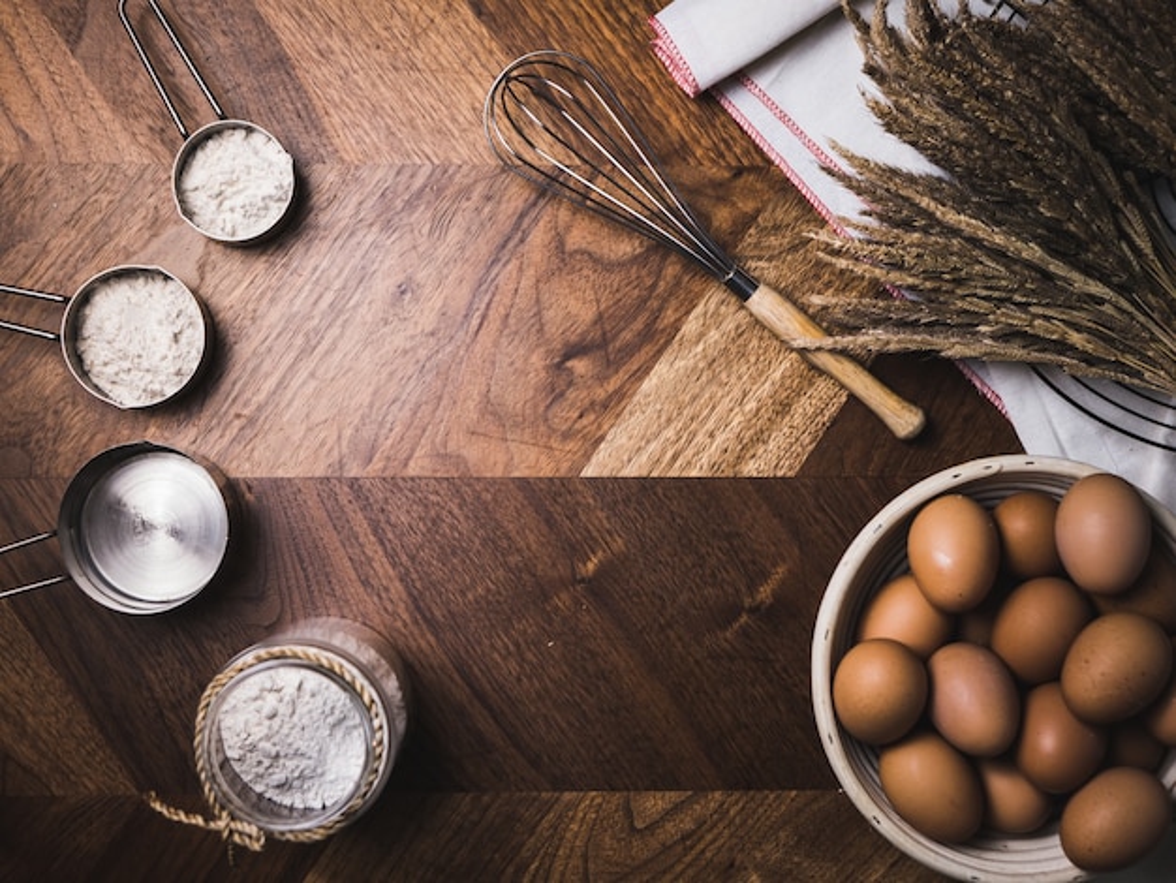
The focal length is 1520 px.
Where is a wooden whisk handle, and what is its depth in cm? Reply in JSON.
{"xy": [835, 361], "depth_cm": 75.4}
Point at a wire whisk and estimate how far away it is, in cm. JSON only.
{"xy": [643, 200], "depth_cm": 77.8}
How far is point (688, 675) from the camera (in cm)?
76.9
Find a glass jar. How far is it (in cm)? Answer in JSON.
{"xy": [303, 729], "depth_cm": 72.0}
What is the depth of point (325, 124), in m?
0.785
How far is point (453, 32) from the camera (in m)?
0.783
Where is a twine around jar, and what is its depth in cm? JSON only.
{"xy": [247, 827], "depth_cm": 71.5}
